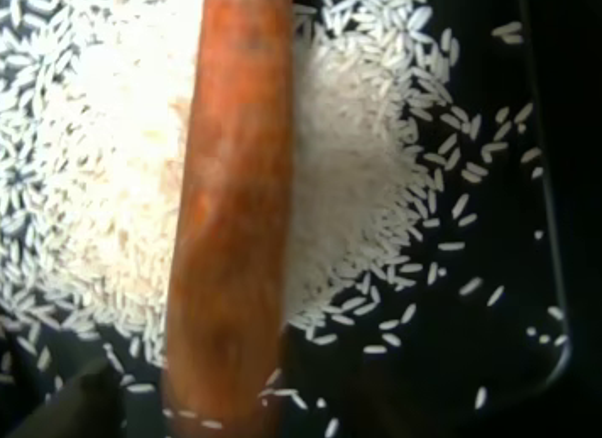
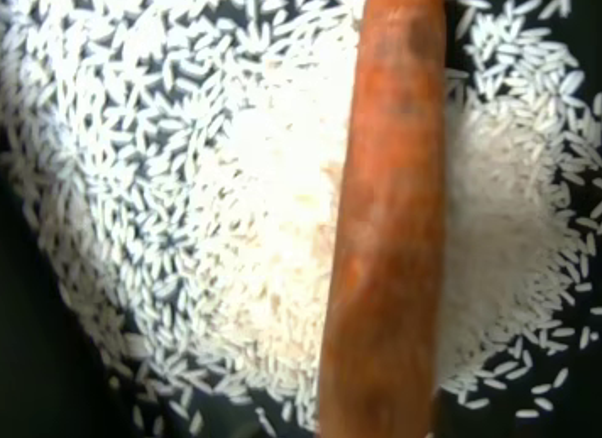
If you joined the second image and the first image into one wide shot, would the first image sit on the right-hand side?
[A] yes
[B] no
[A] yes
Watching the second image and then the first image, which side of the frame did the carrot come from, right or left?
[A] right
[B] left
[A] right
